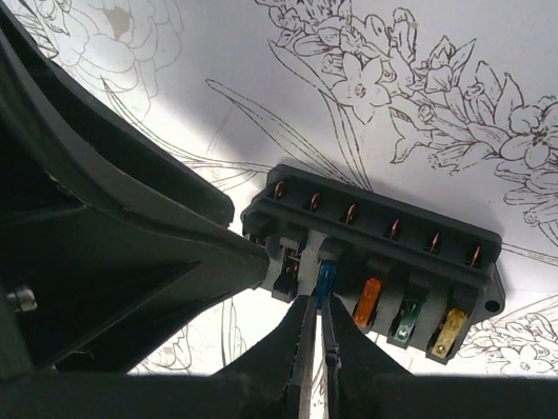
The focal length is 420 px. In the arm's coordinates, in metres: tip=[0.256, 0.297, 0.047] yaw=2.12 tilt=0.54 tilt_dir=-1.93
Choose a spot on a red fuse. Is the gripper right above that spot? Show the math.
Red fuse: at (373, 286)
Where the gripper would land: (319, 288)
Gap right in the picture ≈ 0.022 m
Gap up in the picture ≈ 0.009 m
Picture right, in the arm's axes = (cos(yaw), sin(yaw)) = (cos(2.12), sin(2.12)) = (-0.522, 0.853)
Picture up, in the arm's axes = (-sin(yaw), cos(yaw)) = (-0.853, -0.522)
Move = gap right × picture right + gap up × picture up = 0.022 × (-0.522, 0.853) + 0.009 × (-0.853, -0.522) = (-0.019, 0.014) m
Target = tip + move = (0.256, 0.297) + (-0.019, 0.014) = (0.237, 0.311) m
Length of the move = √((-0.019)² + 0.014²) = 0.024 m
Lined up (within 0.02 m)? 0.024 ≥ 0.02, so no
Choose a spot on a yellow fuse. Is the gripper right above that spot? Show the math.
Yellow fuse: at (457, 316)
Where the gripper would land: (319, 288)
Gap right in the picture ≈ 0.051 m
Gap up in the picture ≈ 0.003 m
Picture right, in the arm's axes = (cos(yaw), sin(yaw)) = (cos(2.12), sin(2.12)) = (-0.522, 0.853)
Picture up, in the arm's axes = (-sin(yaw), cos(yaw)) = (-0.853, -0.522)
Move = gap right × picture right + gap up × picture up = 0.051 × (-0.522, 0.853) + 0.003 × (-0.853, -0.522) = (-0.029, 0.042) m
Target = tip + move = (0.256, 0.297) + (-0.029, 0.042) = (0.227, 0.339) m
Length of the move = √((-0.029)² + 0.042²) = 0.051 m
Lined up (within 0.02 m)? 0.051 ≥ 0.02, so no
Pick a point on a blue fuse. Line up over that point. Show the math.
Blue fuse: at (327, 267)
Where the gripper would land: (319, 288)
Gap right in the picture ≈ 0.005 m
Gap up in the picture ≈ 0.012 m
Picture right, in the arm's axes = (cos(yaw), sin(yaw)) = (cos(2.12), sin(2.12)) = (-0.522, 0.853)
Picture up, in the arm's axes = (-sin(yaw), cos(yaw)) = (-0.853, -0.522)
Move = gap right × picture right + gap up × picture up = 0.005 × (-0.522, 0.853) + 0.012 × (-0.853, -0.522) = (-0.013, -0.002) m
Target = tip + move = (0.256, 0.297) + (-0.013, -0.002) = (0.243, 0.295) m
Length of the move = √((-0.013)² + (-0.002)²) = 0.013 m
Lined up before the move (within 0.02 m)? 0.013 < 0.02, so yes
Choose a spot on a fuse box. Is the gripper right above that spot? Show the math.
Fuse box: at (412, 271)
Where the gripper would land: (319, 288)
Gap right in the picture ≈ 0.034 m
Gap up in the picture ≈ 0.013 m
Picture right, in the arm's axes = (cos(yaw), sin(yaw)) = (cos(2.12), sin(2.12)) = (-0.522, 0.853)
Picture up, in the arm's axes = (-sin(yaw), cos(yaw)) = (-0.853, -0.522)
Move = gap right × picture right + gap up × picture up = 0.034 × (-0.522, 0.853) + 0.013 × (-0.853, -0.522) = (-0.029, 0.022) m
Target = tip + move = (0.256, 0.297) + (-0.029, 0.022) = (0.227, 0.319) m
Length of the move = √((-0.029)² + 0.022²) = 0.036 m
Lined up (within 0.02 m)? 0.036 ≥ 0.02, so no
